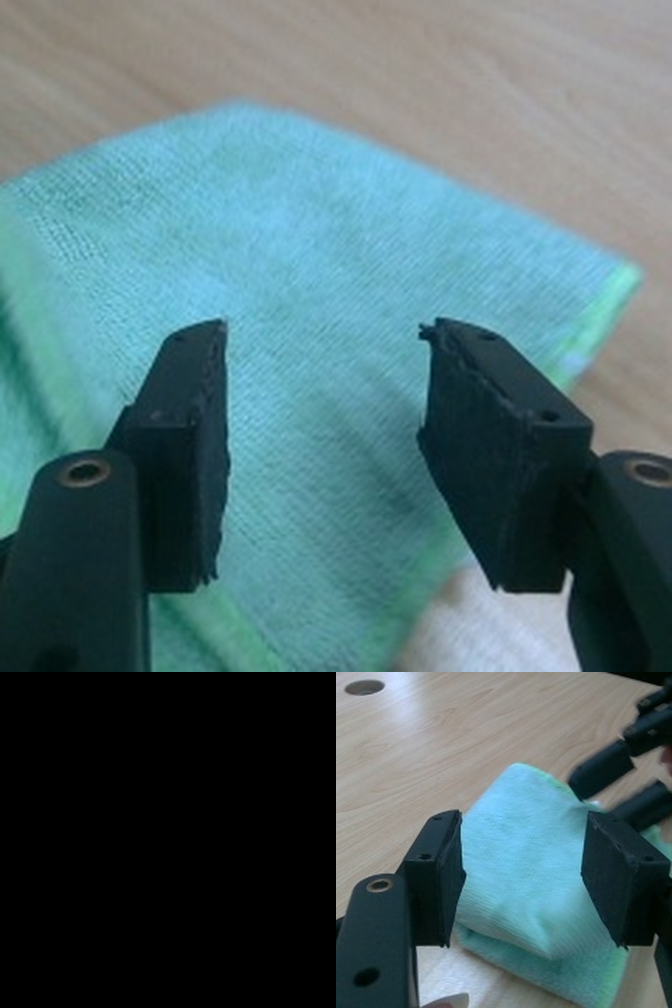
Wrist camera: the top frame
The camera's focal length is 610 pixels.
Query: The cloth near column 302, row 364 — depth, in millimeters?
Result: 145
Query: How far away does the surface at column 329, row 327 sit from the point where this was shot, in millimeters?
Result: 153
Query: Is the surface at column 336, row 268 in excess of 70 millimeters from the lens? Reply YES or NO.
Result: YES
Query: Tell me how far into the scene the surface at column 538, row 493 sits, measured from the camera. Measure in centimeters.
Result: 7.3
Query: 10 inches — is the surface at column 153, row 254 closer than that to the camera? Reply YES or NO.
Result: YES
